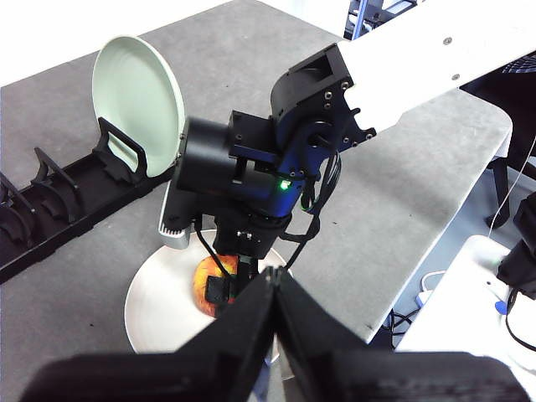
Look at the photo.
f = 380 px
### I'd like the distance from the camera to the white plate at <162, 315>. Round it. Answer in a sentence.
The camera sees the white plate at <162, 315> at a depth of 45 cm.

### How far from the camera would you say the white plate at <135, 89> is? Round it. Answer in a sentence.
Seen from the camera, the white plate at <135, 89> lies at a depth of 57 cm.

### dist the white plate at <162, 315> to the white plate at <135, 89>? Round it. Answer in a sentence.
The 3D distance between the white plate at <162, 315> and the white plate at <135, 89> comes to 33 cm.

